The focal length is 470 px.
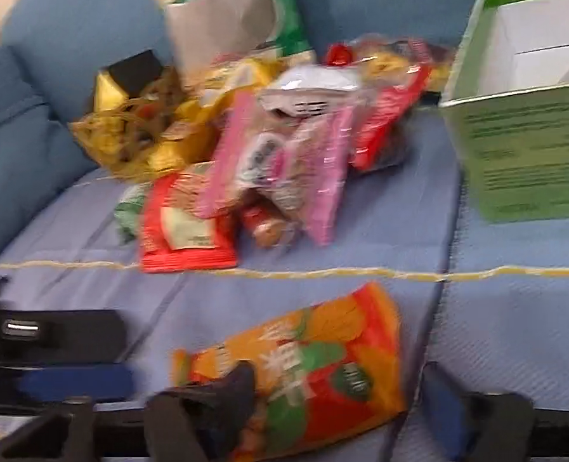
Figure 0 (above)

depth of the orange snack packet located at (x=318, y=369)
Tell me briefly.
I'd estimate 14.8 centimetres.
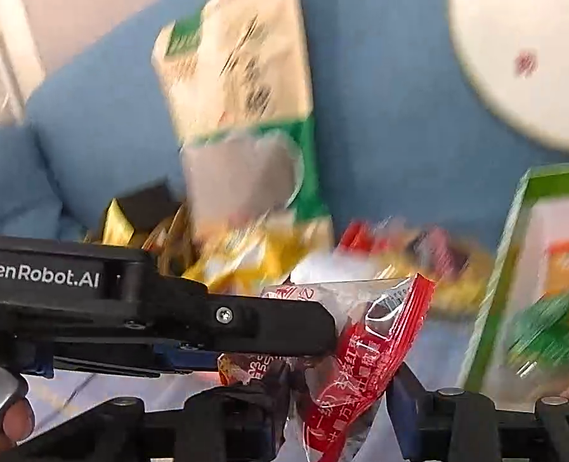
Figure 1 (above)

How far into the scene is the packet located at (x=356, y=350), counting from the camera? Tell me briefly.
Close to 12.7 centimetres.
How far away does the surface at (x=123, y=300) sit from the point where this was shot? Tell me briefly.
Estimated at 10.9 centimetres.
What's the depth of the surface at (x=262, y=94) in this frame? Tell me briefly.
Estimated at 38.9 centimetres.
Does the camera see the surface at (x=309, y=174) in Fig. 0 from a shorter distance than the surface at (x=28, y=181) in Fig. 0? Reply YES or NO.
YES
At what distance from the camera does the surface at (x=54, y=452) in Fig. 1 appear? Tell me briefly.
Maybe 6.9 centimetres.
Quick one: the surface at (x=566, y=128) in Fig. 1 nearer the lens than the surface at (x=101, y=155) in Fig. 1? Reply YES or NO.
YES
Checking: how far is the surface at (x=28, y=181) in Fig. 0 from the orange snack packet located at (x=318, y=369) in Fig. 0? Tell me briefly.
It's about 58.6 centimetres.
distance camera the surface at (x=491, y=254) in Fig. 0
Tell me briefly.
Its depth is about 19.0 centimetres.
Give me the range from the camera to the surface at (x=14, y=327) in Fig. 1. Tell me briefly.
The surface at (x=14, y=327) in Fig. 1 sits about 12.9 centimetres away.
